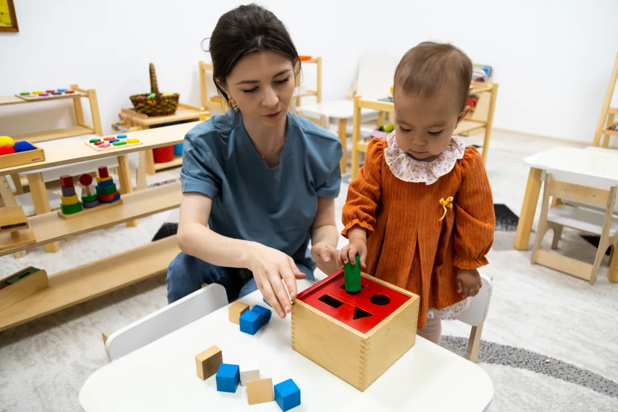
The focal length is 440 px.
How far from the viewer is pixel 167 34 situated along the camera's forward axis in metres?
3.35

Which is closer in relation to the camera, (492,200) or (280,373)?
(280,373)

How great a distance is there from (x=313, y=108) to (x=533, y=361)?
2.34m

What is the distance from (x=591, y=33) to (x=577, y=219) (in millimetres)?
2432

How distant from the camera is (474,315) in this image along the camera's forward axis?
103 centimetres

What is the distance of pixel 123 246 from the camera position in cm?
227

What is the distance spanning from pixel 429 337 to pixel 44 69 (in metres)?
2.93

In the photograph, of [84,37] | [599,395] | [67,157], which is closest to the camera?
[599,395]

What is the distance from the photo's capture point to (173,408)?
0.67 metres

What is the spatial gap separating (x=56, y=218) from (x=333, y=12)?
344cm

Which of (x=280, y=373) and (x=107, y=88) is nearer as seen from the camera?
(x=280, y=373)

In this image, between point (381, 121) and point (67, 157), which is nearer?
point (67, 157)

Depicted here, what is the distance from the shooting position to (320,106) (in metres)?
3.43

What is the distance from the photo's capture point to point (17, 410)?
1.32 meters

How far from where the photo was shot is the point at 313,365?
2.46ft

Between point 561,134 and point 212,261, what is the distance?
13.3 feet

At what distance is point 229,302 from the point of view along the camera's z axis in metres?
1.21

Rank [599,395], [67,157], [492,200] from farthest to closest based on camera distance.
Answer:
[67,157] → [599,395] → [492,200]

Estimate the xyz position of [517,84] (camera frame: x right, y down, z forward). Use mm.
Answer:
(1975, -1152, 4148)

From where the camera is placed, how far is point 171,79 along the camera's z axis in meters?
3.46

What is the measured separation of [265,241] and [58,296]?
1052 millimetres

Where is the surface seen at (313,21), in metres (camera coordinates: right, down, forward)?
(0.04, -1.76, 4.19)

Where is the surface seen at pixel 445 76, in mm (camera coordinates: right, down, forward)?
(233, -220, 746)
